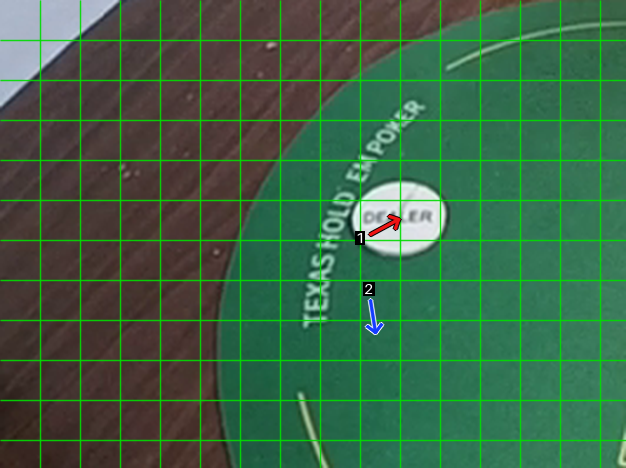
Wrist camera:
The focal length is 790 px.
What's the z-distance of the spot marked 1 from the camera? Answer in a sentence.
The camera is separated from the spot marked 1 by 400 mm.
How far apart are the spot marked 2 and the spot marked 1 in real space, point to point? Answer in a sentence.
From the spot marked 2 to the spot marked 1 it is 67 mm.
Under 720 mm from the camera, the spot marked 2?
Yes.
